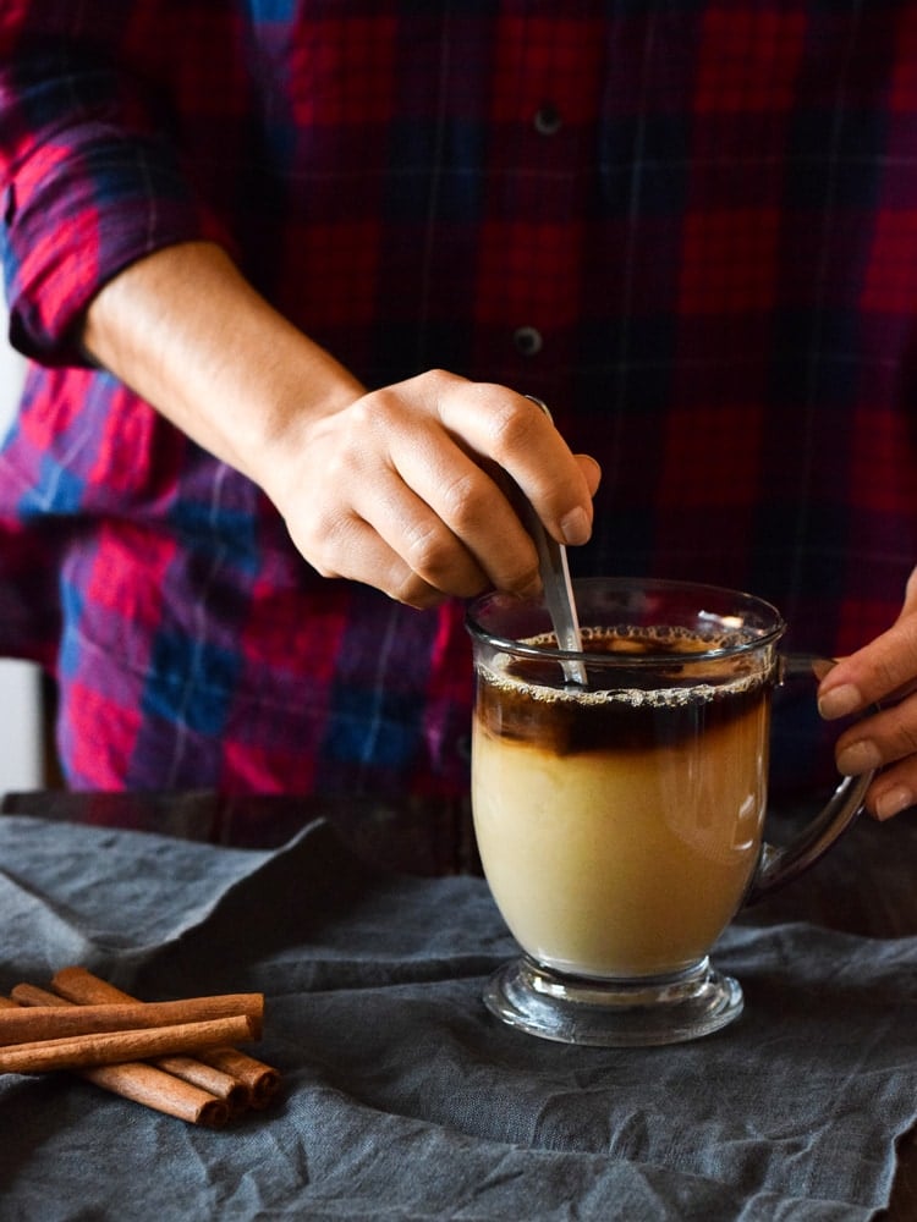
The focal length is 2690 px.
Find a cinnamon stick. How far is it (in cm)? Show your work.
Pixel: (166, 1064)
Endpoints: (15, 989), (250, 1104)
Size in pixels = √((250 − 15)² + (1104 − 989)²) = 262 px
Physical size ≈ 7.1 cm
Distance from the camera = focal length × physical size / size in pixels = 2690 × 7.1 / 262 = 72.9 cm
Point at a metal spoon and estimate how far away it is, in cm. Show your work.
Pixel: (558, 585)
Endpoints: (526, 395), (582, 686)
Size in pixels = √((582 − 526)² + (686 − 395)²) = 296 px
Physical size ≈ 8.5 cm
Distance from the camera = focal length × physical size / size in pixels = 2690 × 8.5 / 296 = 77.2 cm
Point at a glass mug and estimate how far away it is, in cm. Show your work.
Pixel: (629, 802)
Endpoints: (614, 1044), (647, 582)
Size in pixels = √((647 − 614)² + (1044 − 582)²) = 463 px
Physical size ≈ 13.4 cm
Distance from the camera = focal length × physical size / size in pixels = 2690 × 13.4 / 463 = 77.9 cm
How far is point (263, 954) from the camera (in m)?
0.828
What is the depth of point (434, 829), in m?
0.946
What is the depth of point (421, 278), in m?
0.992
